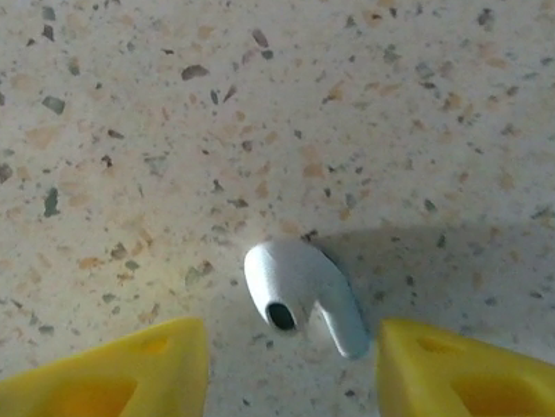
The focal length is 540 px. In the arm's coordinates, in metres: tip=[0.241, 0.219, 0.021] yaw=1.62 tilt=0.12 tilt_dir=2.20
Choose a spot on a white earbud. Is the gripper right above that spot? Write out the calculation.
White earbud: pixel (290, 275)
Where the gripper would land: (289, 337)
Offset right in the picture ≈ 0.000 m
Offset up in the picture ≈ 0.010 m
Picture right, in the arm's axes = (cos(yaw), sin(yaw)) = (cos(1.62), sin(1.62)) = (-0.049, 0.999)
Picture up, in the arm's axes = (-sin(yaw), cos(yaw)) = (-0.999, -0.049)
Move = offset right × picture right + offset up × picture up = 0.000 × (-0.049, 0.999) + 0.010 × (-0.999, -0.049) = (-0.010, 0.000) m
Goal = tip + move = (0.241, 0.219) + (-0.010, 0.000) = (0.231, 0.219) m
Distance to move = √((-0.010)² + 0.000²) = 0.010 m
Lined up (within 0.02 m)? 0.010 < 0.02, so yes
